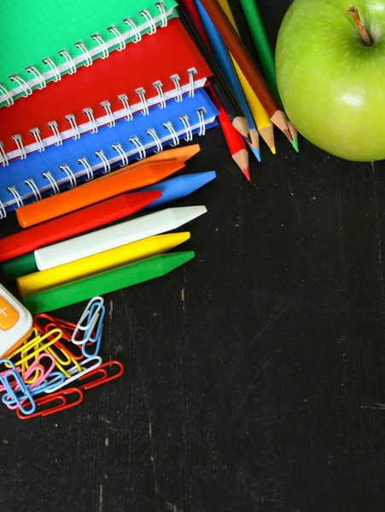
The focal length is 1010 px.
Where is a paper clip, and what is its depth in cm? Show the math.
Position in the image: (51, 400)
Endpoints: (18, 417), (82, 392)
Size in the image = √((82 - 18)² + (417 - 392)²) = 69 px
True size ≈ 3.2 cm
Distance = focal length × true size / size in the image = 1010 × 3.2 / 69 = 46.8 cm
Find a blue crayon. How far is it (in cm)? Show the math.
Position in the image: (178, 187)
Endpoints: (142, 208), (215, 173)
Size in the image = √((215 - 142)² + (208 - 173)²) = 81 px
True size ≈ 3.9 cm
Distance = focal length × true size / size in the image = 1010 × 3.9 / 81 = 48.6 cm
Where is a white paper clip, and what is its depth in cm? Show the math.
Position in the image: (77, 373)
Endpoints: (45, 392), (101, 357)
Size in the image = √((101 - 45)² + (392 - 357)²) = 66 px
True size ≈ 3.0 cm
Distance = focal length × true size / size in the image = 1010 × 3.0 / 66 = 45.9 cm
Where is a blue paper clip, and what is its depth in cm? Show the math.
Position in the image: (97, 334)
Endpoints: (89, 357), (97, 305)
Size in the image = √((97 - 89)² + (357 - 305)²) = 53 px
True size ≈ 2.5 cm
Distance = focal length × true size / size in the image = 1010 × 2.5 / 53 = 47.6 cm
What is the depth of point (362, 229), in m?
0.49
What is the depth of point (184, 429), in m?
0.46
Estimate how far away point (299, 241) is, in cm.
48.8
